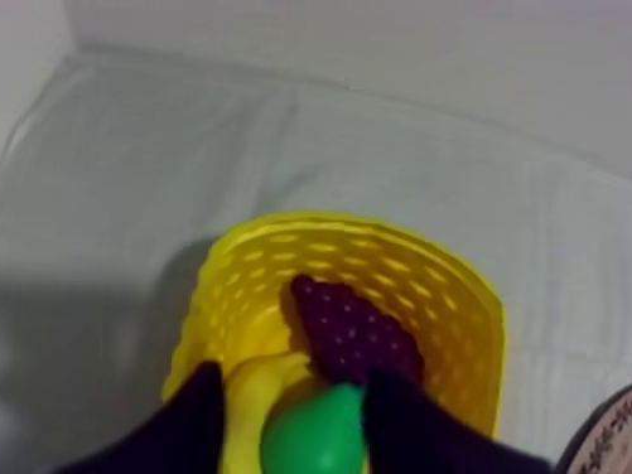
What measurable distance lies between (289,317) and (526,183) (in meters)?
0.295

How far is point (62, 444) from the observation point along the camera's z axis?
32.3 cm

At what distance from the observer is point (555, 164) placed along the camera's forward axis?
0.507 meters

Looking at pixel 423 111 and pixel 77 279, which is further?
pixel 423 111

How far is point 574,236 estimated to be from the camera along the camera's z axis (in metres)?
0.468

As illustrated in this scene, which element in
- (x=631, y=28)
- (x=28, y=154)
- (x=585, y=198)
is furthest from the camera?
(x=585, y=198)

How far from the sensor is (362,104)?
502 mm

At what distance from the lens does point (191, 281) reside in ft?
1.299

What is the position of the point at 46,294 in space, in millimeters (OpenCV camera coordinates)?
(-232, 50, 374)

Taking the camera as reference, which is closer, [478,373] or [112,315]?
[478,373]

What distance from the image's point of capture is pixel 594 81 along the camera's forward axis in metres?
0.416

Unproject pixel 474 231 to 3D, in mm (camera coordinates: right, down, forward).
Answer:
(153, -6, 454)

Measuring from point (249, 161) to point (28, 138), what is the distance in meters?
0.238

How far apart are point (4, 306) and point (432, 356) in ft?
1.190

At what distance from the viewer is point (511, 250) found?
17.73 inches

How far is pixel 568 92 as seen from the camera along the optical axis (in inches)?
17.30

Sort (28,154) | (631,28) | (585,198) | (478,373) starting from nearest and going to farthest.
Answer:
(478,373)
(631,28)
(28,154)
(585,198)

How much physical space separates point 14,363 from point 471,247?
0.423 m

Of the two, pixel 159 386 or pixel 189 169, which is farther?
pixel 189 169

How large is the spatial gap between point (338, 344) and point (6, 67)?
405 mm

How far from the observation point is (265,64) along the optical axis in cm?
49.7

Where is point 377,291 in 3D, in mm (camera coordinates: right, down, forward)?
(47, 42, 371)

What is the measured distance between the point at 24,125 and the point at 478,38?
0.467 meters
